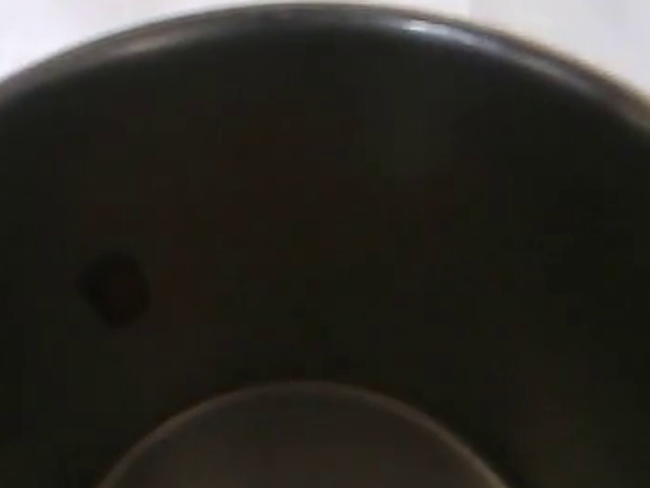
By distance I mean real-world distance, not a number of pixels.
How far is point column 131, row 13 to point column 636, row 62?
It's about 318 millimeters.
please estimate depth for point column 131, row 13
I'd say 552 millimeters.
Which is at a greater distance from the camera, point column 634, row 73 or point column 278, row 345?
The farther one is point column 634, row 73.
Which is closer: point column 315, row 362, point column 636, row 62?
Looks like point column 315, row 362.
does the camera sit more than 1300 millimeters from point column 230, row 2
no
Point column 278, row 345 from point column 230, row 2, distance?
They're about 463 millimeters apart.
